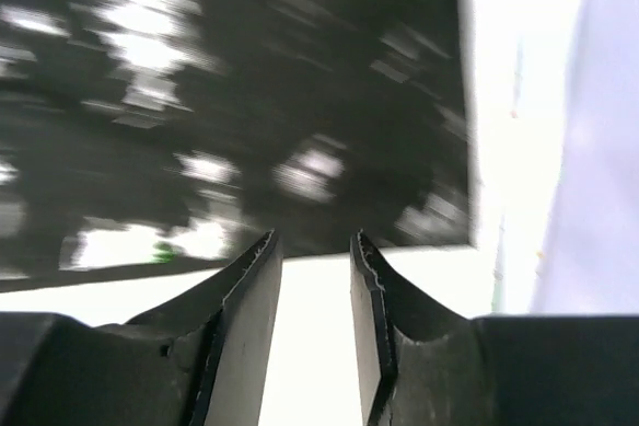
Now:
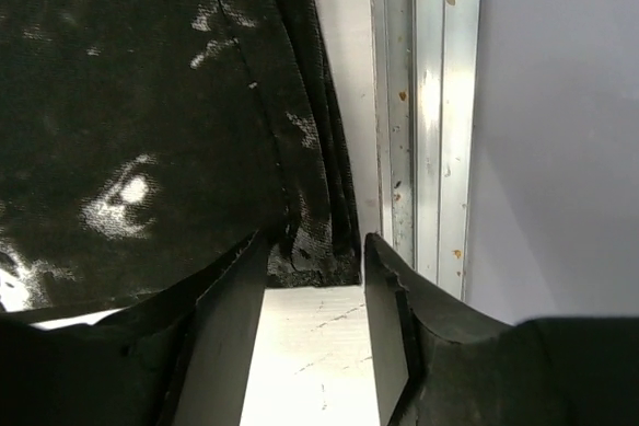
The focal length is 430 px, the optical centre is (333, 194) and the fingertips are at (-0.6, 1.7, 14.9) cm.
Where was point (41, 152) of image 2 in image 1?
[251, 129]
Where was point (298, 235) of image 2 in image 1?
[429, 198]
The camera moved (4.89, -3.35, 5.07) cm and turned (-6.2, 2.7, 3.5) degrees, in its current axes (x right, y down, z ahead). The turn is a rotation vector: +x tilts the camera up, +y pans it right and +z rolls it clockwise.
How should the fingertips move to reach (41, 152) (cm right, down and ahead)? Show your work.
Same point in image 1: (251, 129)
Lens distortion: small
Corrected for the turn = (251, 129) rotated by (6.2, -2.7, -3.5) degrees = (222, 85)
Parallax in x = 222 - 41 = 181 px
Pixels from centre = 222 - 333 = -111 px
Depth = (focal length × move right - pixels from centre × move ahead) / parallax = (430 × 4.89 - (-111) × 5.07) / 181 = (2102.7 - (-562.77)) / 181 = 2665.47 / 181 = 14.7 cm
Right of the camera = (x - centre x) × depth / focal length = (41 - 333) × 14.7 / 430 = -10.0 cm
Down from the camera = (y - centre y) × depth / focal length = (152 - 194) × 14.7 / 430 = -1.4 cm
Offset = (right, down, depth) - fingertips = (-10.0, -1.4, 14.7) - (-0.6, 1.7, 14.9) = (-9.4, -3.1, -0.2) cm
Would the fingertips close on that exact spot? no
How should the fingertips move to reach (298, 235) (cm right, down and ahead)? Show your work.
Same point in image 1: (429, 198)
Lens distortion: small
Corrected for the turn = (429, 198) rotated by (6.2, -2.7, -3.5) degrees = (407, 146)
Parallax in x = 407 - 298 = 109 px
Pixels from centre = 407 - 333 = 74 px
Depth = (focal length × move right - pixels from centre × move ahead) / parallax = (430 × 4.89 - 74 × 5.07) / 109 = (2102.7 - 375.18) / 109 = 1727.52 / 109 = 15.8 cm
Right of the camera = (x - centre x) × depth / focal length = (298 - 333) × 15.8 / 430 = -1.3 cm
Down from the camera = (y - centre y) × depth / focal length = (235 - 194) × 15.8 / 430 = 1.5 cm
Offset = (right, down, depth) - fingertips = (-1.3, 1.5, 15.8) - (-0.6, 1.7, 14.9) = (-0.7, -0.2, 0.9) cm
Would the fingertips close on that exact spot? maybe
